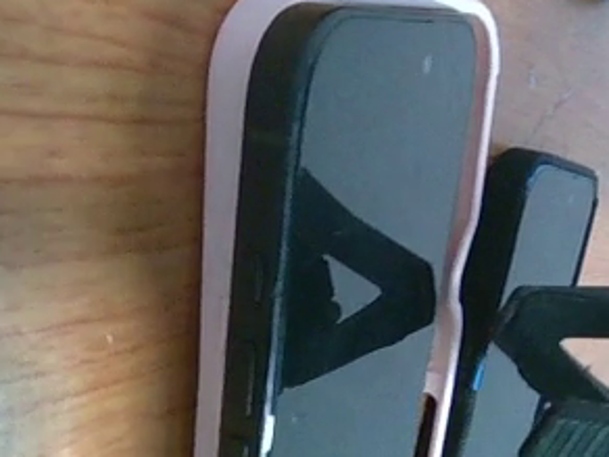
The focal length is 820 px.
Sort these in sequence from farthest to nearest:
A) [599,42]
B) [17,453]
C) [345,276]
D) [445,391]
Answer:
[599,42], [445,391], [345,276], [17,453]

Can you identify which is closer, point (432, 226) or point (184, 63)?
point (184, 63)

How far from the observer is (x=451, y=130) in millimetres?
147

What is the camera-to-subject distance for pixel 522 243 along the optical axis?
0.210m

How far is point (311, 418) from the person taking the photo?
12.9 centimetres

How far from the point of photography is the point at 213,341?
0.387 feet

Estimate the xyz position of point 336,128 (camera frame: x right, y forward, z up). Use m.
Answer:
(0.004, 0.113, 0.014)

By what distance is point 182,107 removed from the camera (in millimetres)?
112

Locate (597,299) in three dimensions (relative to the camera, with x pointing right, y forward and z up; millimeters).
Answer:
(65, 179, -16)

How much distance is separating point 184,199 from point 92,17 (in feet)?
0.099

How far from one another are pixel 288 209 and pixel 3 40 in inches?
1.59

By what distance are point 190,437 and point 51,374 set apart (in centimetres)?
3.5

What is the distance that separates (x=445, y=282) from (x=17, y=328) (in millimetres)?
90

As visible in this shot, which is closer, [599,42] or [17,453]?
[17,453]

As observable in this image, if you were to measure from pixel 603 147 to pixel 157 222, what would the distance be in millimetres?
234

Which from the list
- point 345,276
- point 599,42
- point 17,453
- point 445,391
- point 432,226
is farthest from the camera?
point 599,42

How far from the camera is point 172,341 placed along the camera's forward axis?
4.79 inches

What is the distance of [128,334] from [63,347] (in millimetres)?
11

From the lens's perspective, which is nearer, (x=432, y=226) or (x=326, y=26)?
(x=326, y=26)

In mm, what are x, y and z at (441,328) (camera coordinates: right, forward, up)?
(28, 169, -21)

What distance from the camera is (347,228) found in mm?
122

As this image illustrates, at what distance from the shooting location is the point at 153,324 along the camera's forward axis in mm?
118

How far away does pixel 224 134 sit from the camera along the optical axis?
11.0 centimetres
